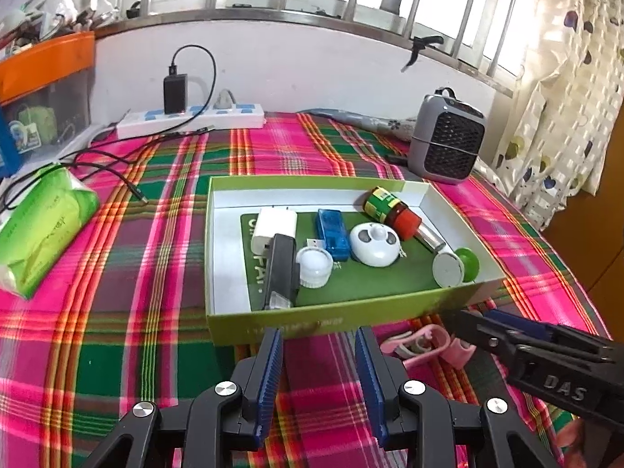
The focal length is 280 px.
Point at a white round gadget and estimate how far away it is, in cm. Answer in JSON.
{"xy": [374, 244], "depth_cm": 22.9}
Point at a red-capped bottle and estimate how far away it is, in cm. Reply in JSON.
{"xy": [393, 211], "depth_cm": 25.4}
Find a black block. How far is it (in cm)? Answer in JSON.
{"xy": [282, 269], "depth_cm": 17.9}
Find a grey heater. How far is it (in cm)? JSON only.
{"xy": [447, 142], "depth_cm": 34.3}
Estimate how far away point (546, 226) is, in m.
0.780
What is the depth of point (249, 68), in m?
0.445
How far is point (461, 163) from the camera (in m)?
0.366
